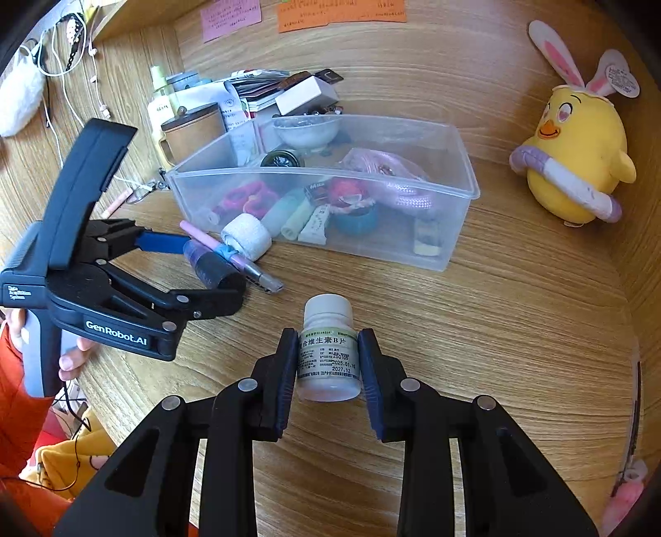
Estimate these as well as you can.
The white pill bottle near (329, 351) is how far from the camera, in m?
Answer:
0.106 m
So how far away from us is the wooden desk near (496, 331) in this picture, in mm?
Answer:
143 mm
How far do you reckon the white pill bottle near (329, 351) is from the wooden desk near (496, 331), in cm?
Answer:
12.1 cm
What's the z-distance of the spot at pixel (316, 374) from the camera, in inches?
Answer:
4.0 in
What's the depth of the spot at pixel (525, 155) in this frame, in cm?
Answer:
19.0 cm
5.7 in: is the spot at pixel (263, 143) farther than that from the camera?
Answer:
yes
